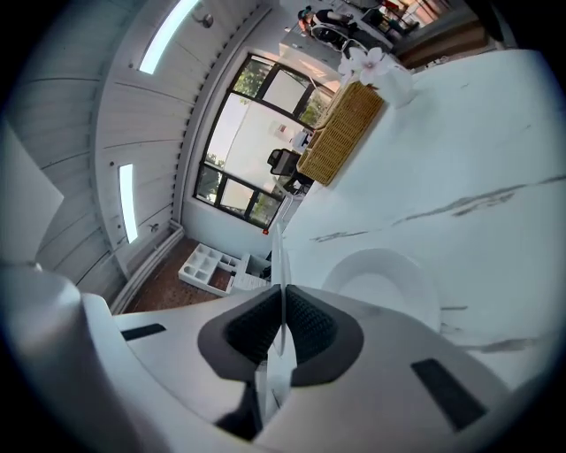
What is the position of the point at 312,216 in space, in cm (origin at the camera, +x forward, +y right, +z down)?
(37.4, 7.4, -1.9)

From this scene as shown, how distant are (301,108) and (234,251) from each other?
3.90 m

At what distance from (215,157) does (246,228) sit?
74.88 inches

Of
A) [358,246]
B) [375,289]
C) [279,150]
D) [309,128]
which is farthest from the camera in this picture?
[309,128]

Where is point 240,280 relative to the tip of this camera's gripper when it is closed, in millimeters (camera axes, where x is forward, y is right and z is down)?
(2498, -980, 1176)

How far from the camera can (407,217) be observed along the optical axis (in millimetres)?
124

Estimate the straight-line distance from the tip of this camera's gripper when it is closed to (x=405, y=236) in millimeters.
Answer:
144

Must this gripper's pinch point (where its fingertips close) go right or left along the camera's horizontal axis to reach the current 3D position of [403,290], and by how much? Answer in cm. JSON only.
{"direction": "right", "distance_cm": 11.8}

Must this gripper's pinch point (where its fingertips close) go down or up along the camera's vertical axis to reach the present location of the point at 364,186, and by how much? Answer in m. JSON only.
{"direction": "up", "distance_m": 0.119}

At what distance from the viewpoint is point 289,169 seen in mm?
2052

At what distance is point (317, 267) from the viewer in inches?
9.90

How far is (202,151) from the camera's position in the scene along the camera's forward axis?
253.8 cm

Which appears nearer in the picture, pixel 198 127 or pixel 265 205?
pixel 198 127

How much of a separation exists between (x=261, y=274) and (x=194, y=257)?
5.685 feet

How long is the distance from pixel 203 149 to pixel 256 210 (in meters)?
1.97

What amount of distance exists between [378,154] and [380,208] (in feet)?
0.40

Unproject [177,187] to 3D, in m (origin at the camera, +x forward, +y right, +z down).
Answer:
(2.569, -2.581, -0.845)

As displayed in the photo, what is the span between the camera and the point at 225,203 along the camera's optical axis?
331.1 centimetres

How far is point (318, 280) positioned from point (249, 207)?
3.34 metres

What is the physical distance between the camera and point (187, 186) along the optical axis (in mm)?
2712

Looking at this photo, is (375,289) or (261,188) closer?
(375,289)

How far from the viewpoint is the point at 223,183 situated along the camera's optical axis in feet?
9.93

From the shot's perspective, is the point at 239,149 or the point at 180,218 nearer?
the point at 239,149

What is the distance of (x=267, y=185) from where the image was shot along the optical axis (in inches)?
121.30

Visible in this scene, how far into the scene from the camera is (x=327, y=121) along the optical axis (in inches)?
10.69

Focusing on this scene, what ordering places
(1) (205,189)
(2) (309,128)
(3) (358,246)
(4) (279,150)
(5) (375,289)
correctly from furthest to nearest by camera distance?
(1) (205,189), (2) (309,128), (4) (279,150), (3) (358,246), (5) (375,289)

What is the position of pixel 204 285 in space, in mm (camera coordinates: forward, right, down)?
(2450, -1765, 1344)
